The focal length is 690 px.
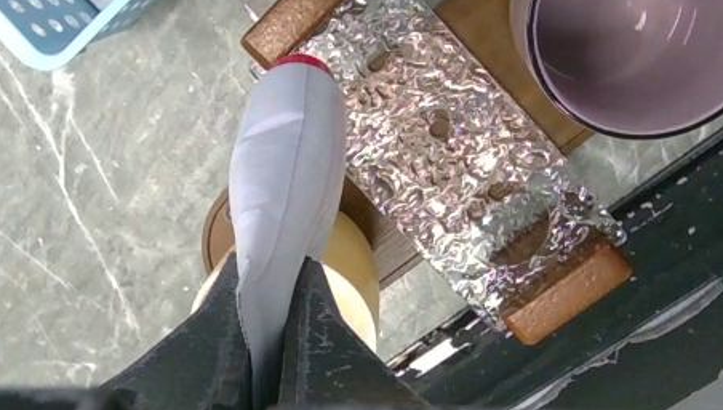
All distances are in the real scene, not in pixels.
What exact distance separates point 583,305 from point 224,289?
233 mm

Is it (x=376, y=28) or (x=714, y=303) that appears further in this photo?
(x=714, y=303)

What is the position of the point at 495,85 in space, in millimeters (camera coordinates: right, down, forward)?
(56, -51, 297)

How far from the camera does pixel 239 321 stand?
0.102 metres

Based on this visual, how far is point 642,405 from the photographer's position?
432 mm

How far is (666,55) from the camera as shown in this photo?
1.061ft

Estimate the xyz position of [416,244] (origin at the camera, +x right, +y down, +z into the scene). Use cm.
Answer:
(2.5, 1.8, 32.3)

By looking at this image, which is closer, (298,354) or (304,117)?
(298,354)

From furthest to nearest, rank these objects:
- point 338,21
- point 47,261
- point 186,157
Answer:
1. point 47,261
2. point 186,157
3. point 338,21

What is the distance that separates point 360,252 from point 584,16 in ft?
0.514

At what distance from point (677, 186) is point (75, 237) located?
1.178ft

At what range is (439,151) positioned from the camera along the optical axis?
30.9 cm

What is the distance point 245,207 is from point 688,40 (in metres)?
0.259

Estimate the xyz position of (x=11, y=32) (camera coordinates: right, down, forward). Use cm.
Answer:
(-16.2, -8.0, 30.6)

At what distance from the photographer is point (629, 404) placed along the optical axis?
43.2 cm

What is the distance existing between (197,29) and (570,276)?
0.775 feet

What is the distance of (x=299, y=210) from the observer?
12.5cm

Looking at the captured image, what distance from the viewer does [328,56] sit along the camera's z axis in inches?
11.69

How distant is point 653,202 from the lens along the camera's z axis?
395 millimetres

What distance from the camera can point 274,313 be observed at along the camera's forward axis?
0.107 meters

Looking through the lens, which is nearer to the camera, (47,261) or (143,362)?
(143,362)

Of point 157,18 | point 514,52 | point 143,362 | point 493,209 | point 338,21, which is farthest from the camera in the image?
point 157,18
